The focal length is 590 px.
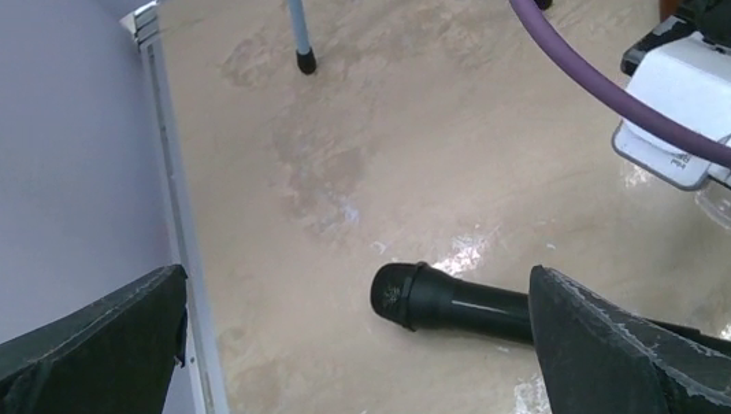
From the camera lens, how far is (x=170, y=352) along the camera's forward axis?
13.7 centimetres

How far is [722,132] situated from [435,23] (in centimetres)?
38.5

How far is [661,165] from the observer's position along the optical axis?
23.2 cm

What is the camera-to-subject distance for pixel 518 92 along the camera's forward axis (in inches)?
19.51

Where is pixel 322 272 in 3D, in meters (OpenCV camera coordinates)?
(-0.036, 0.055, 0.505)

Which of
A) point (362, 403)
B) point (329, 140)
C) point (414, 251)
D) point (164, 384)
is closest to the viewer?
point (164, 384)

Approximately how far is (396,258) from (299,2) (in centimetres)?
25.6

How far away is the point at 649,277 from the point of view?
39.2 centimetres

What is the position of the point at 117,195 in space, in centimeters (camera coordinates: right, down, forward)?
(-25.1, -1.2, 60.3)

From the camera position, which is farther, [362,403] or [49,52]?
[49,52]

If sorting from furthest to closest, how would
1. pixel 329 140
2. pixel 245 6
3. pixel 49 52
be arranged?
1. pixel 245 6
2. pixel 49 52
3. pixel 329 140

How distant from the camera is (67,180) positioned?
544 mm

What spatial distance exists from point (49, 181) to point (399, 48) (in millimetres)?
341

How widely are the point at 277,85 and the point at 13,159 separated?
0.25 metres

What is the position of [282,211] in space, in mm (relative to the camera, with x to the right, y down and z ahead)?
(-76, 4, 550)

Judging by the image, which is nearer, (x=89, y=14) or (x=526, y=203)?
(x=526, y=203)

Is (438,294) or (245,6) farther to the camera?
(245,6)

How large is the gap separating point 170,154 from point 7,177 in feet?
0.69

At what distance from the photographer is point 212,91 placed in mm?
666

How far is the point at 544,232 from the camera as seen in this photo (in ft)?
1.43

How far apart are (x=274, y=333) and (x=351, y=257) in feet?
0.30

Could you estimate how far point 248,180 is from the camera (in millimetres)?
585

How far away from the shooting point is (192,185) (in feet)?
2.02
